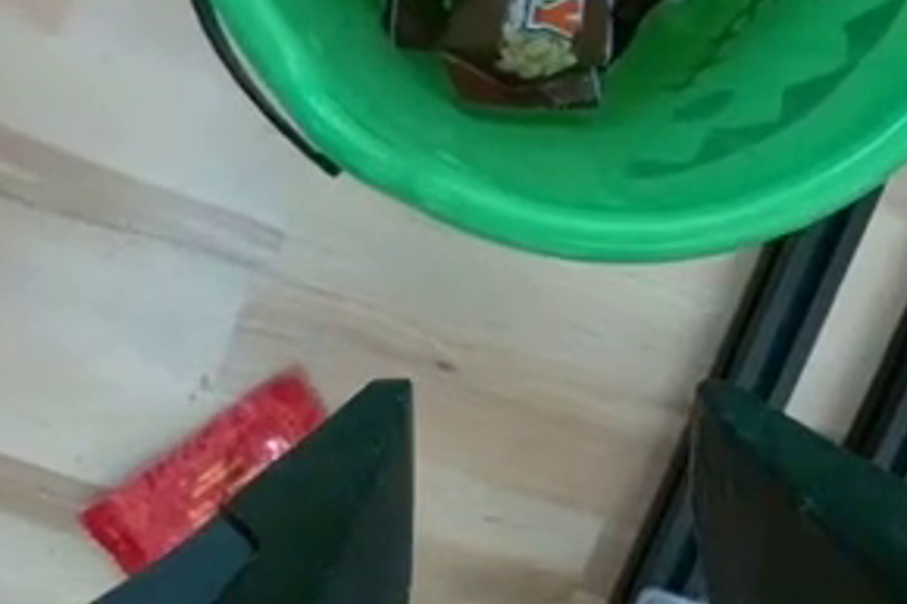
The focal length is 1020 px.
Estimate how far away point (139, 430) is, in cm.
32.7
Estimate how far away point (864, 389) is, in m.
0.34
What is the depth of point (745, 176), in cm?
20.3
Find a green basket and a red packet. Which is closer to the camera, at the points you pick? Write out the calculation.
Green basket: pixel (792, 79), depth ≈ 23.0 cm
Red packet: pixel (148, 517), depth ≈ 32.6 cm
Depths: 23.0 < 32.6
Closer to the camera: green basket
